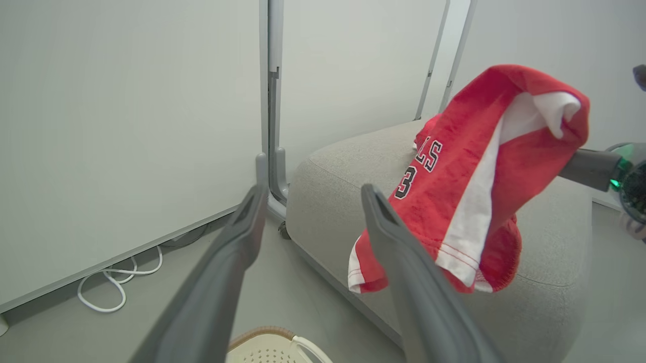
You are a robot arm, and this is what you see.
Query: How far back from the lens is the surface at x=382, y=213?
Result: Approximately 8.3 cm.
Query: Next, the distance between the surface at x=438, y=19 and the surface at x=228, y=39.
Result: ~115.6 cm
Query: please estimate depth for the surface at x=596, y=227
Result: It's about 95.9 cm away.
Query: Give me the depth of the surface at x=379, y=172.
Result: Maybe 49.4 cm.
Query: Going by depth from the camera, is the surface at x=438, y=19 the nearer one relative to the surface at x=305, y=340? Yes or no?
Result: No.
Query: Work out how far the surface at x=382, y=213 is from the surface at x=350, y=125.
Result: I get 105.1 cm.
